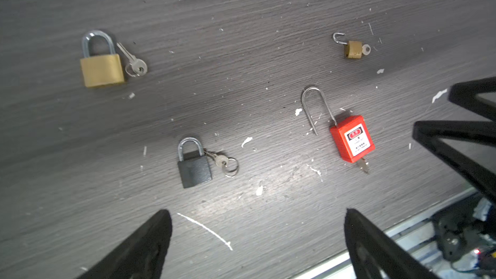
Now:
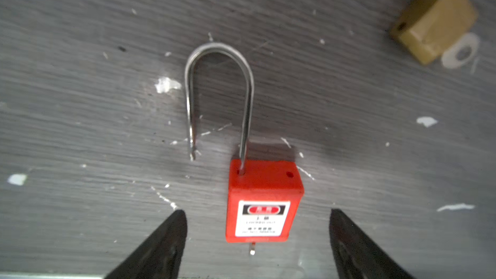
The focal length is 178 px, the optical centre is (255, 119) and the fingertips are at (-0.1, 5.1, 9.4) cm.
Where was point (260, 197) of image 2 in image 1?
[350, 127]
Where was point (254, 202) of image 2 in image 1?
[349, 131]
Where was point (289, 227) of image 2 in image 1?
[370, 137]
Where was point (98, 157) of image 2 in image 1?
[284, 158]
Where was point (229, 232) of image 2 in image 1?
[350, 155]
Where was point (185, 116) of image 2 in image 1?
[307, 119]
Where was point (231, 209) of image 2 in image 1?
[343, 140]
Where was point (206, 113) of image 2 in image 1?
[312, 114]
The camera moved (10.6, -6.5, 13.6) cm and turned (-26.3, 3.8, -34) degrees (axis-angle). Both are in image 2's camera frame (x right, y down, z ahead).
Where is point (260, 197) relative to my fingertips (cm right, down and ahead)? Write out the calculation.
Same point in image 1: (350, 127)
Lens distortion: small
Without the rotation = (350, 127) rotated by (26.3, -3.8, 34) degrees = (340, 97)
Parallax in y = 97 − 197 = -100 px
Pixels from centre = 97 − 119 = -22 px
Depth = (focal length × move down − pixels from centre × move ahead) / parallax = (178 × (-6.5) − (-22) × 13.6) / (-100) = (-1157 − (-299.2)) / (-100) = -857.8 / (-100) = 8.6 cm
Right of the camera ≈ 0.2 cm
Down from the camera ≈ 3.5 cm
Offset = (right, down, depth) − fingertips = (0.2, 3.5, 8.6) − (-0.1, 5.1, 9.4) = (0.3, -1.6, -0.8) cm
Between the fingers? maybe
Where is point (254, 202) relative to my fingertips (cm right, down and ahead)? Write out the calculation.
Same point in image 1: (349, 131)
Lens distortion: small
Without the rotation = (349, 131) rotated by (26.3, -3.8, 34) degrees = (337, 100)
Parallax in y = 100 − 202 = -102 px
Pixels from centre = 100 − 119 = -19 px
Depth = (focal length × move down − pixels from centre × move ahead) / parallax = (178 × (-6.5) − (-19) × 13.6) / (-102) = (-1157 − (-258.4)) / (-102) = -898.6 / (-102) = 8.8 cm
Right of the camera ≈ 0.0 cm
Down from the camera ≈ 3.9 cm
Offset = (right, down, depth) − fingertips = (0.0, 3.9, 8.8) − (-0.1, 5.1, 9.4) = (0.1, -1.2, -0.6) cm
Between the fingers? maybe
